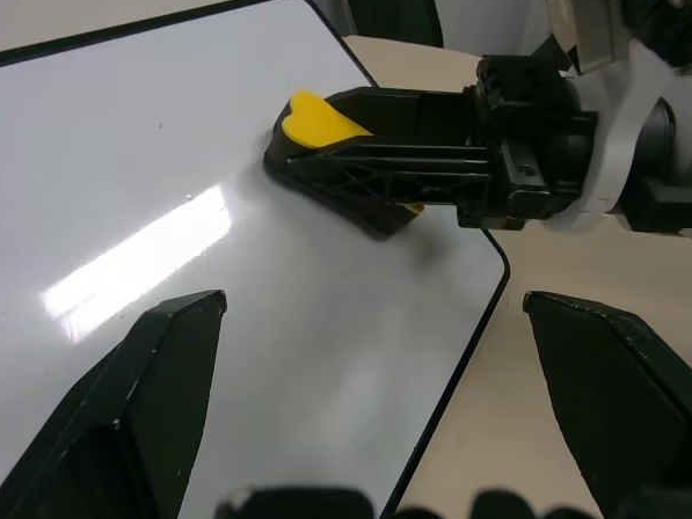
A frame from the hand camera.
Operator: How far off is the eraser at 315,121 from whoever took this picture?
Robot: Maybe 18.6 cm.
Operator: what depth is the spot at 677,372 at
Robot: Looks like 6.5 cm.
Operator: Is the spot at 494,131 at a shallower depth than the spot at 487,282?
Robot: yep
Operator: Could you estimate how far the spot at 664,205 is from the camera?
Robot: About 16.6 cm from the camera.
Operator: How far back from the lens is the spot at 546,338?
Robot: The depth is 9.6 cm.
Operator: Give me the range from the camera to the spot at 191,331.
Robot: It's roughly 8.2 cm from the lens.
